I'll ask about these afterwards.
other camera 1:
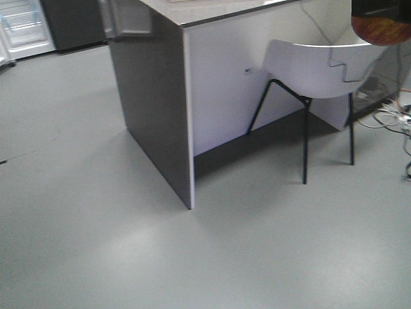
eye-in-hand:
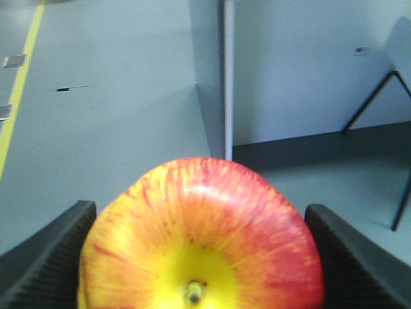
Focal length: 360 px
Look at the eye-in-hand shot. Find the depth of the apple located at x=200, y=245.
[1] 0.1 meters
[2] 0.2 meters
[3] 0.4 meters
1
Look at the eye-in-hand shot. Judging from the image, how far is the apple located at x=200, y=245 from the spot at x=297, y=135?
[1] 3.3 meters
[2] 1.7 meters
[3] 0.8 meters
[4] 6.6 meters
2
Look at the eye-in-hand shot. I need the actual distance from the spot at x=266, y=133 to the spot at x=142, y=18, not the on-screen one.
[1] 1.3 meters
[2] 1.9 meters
1
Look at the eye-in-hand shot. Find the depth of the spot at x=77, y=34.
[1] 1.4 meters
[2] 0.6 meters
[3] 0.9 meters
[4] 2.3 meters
4
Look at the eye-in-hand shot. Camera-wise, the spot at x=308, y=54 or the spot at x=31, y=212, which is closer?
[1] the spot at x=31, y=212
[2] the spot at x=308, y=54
2
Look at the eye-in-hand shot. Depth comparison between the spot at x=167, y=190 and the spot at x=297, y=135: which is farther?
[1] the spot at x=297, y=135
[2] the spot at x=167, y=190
1
